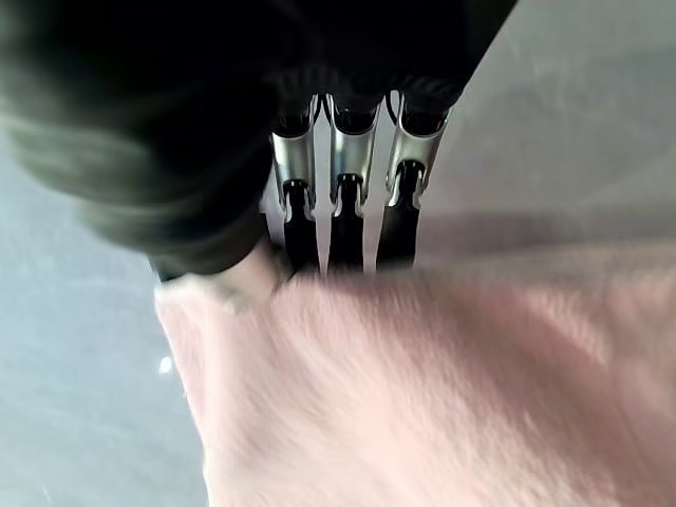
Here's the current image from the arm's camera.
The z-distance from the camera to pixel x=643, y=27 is 0.18 m.
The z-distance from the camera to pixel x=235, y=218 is 0.07 m.
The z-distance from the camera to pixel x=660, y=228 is 0.21 m.
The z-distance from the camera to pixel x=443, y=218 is 0.23 m.
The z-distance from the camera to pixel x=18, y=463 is 0.36 m.
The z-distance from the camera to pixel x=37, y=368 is 0.33 m.
